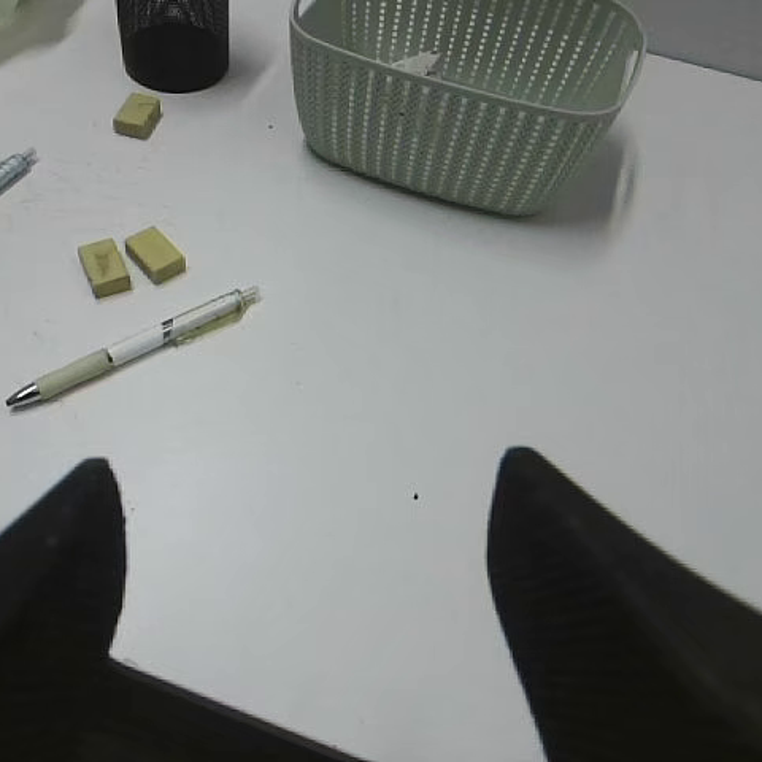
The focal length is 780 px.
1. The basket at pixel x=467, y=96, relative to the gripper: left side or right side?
right
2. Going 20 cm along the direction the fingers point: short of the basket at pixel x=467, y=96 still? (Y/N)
Y
